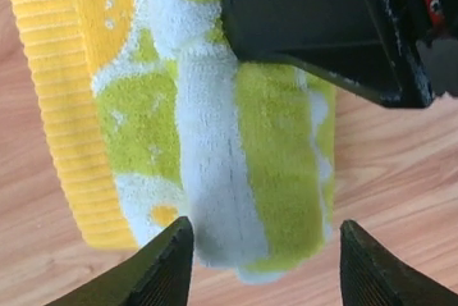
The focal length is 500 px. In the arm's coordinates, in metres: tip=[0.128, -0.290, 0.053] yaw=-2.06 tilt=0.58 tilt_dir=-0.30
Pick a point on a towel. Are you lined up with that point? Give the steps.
Towel: pixel (202, 136)
Where the gripper would land: (267, 230)
Offset right in the picture ≈ -0.020 m
Offset up in the picture ≈ 0.028 m
Picture right, in the arm's axes = (cos(yaw), sin(yaw)) = (cos(-2.06), sin(-2.06)) = (-0.470, -0.883)
Picture up, in the arm's axes = (-sin(yaw), cos(yaw)) = (0.883, -0.470)
Move = offset right × picture right + offset up × picture up = -0.020 × (-0.470, -0.883) + 0.028 × (0.883, -0.470) = (0.034, 0.005) m
Target = tip + move = (0.128, -0.290) + (0.034, 0.005) = (0.162, -0.285) m
Distance to move = √(0.034² + 0.005²) = 0.034 m
Lined up (within 0.02 m)? 0.034 ≥ 0.02, so no
